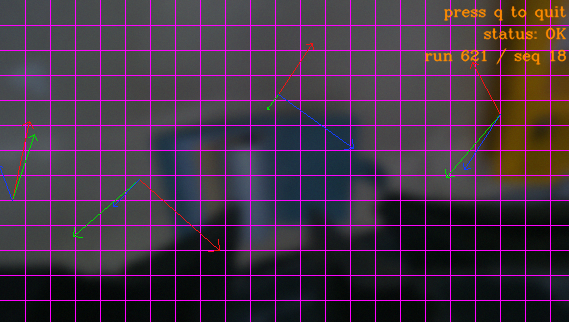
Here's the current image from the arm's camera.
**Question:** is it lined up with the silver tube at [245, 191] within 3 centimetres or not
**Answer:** Nope.

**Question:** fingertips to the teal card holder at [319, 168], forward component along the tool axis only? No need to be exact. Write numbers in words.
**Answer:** Eight centimetres.

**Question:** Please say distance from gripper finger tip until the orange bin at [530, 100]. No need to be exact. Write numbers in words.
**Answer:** Thirty-four centimetres.

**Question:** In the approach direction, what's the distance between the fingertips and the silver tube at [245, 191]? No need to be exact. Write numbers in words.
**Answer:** Five centimetres.

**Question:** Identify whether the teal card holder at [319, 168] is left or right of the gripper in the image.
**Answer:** Right.

